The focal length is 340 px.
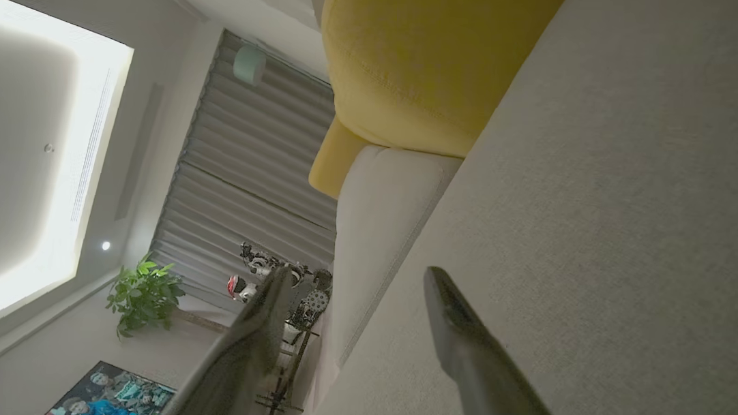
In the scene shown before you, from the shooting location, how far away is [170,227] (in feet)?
12.63

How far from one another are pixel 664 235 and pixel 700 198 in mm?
23

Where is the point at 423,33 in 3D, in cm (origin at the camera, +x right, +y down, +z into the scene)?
(8.6, -27.7, 57.5)

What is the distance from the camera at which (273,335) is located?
0.09 metres

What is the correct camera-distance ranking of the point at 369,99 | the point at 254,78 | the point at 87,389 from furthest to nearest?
the point at 254,78 → the point at 87,389 → the point at 369,99

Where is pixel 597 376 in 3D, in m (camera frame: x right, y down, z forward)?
(0.120, 0.088, 0.169)

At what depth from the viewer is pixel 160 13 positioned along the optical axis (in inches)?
114.77

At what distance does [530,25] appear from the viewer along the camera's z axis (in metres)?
0.58

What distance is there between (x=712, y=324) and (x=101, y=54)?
3.38 metres

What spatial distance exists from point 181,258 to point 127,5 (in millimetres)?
2576

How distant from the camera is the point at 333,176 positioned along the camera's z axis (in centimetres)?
299.5

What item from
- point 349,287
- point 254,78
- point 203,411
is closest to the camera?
point 203,411

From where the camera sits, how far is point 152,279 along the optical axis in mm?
3186

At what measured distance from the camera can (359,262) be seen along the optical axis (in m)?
0.85

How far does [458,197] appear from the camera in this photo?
430 millimetres

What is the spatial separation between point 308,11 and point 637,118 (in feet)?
6.11

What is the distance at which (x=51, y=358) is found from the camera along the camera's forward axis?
234.5 cm

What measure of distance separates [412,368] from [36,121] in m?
3.05

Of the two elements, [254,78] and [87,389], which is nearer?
[87,389]

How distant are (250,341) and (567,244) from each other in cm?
22.0

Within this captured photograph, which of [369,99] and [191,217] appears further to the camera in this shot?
[191,217]

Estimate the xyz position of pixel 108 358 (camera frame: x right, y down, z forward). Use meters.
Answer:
(-2.239, 1.286, 2.610)

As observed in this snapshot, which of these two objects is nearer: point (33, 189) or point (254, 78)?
point (33, 189)
